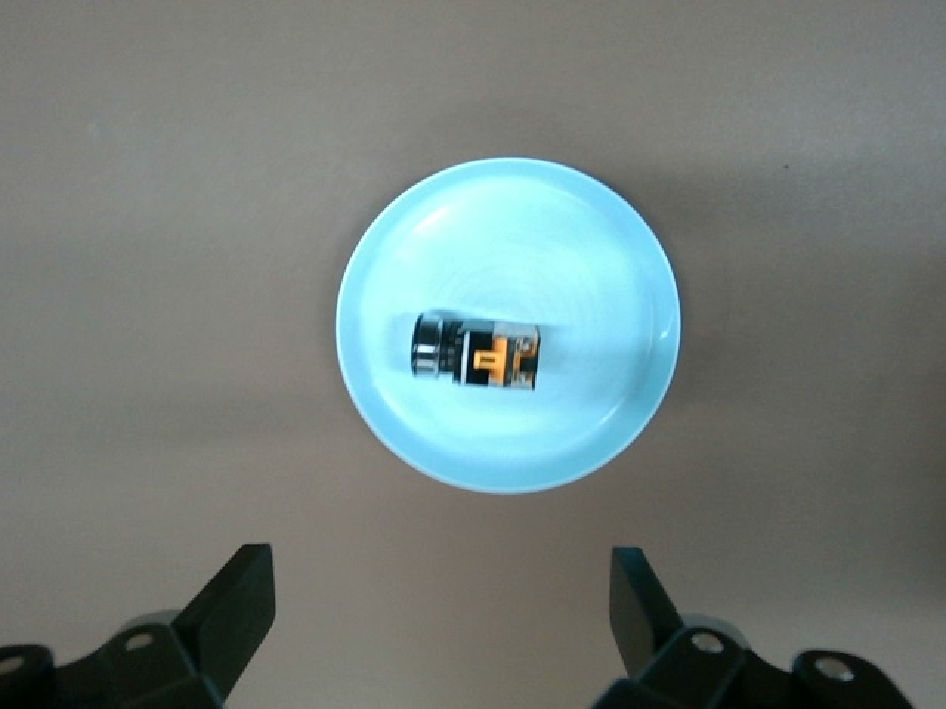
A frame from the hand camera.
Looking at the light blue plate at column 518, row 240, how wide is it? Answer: 18.5 cm
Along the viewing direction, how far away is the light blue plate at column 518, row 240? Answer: 30.8 cm
